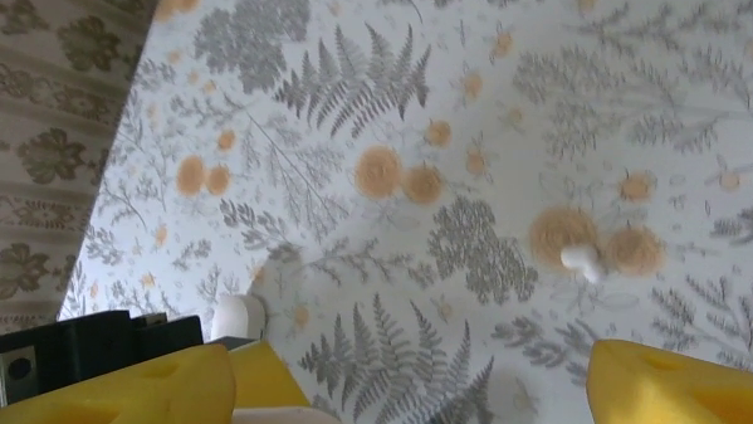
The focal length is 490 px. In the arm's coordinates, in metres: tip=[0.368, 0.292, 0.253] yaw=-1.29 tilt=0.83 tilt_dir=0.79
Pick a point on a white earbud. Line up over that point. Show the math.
White earbud: pixel (582, 258)
Where the gripper would land: (592, 325)
Offset right in the picture ≈ 0.000 m
Offset up in the picture ≈ 0.039 m
Picture right, in the arm's axes = (cos(yaw), sin(yaw)) = (cos(-1.29), sin(-1.29)) = (0.277, -0.961)
Picture up, in the arm's axes = (-sin(yaw), cos(yaw)) = (0.961, 0.277)
Move = offset right · picture right + offset up · picture up = 0.000 · (0.277, -0.961) + 0.039 · (0.961, 0.277) = (0.037, 0.011) m
Target = tip + move = (0.368, 0.292) + (0.037, 0.011) = (0.405, 0.303) m
Length of the move = √(0.037² + 0.011²) = 0.039 m
Already lined up (within 0.02 m)? 0.039 ≥ 0.02, so no
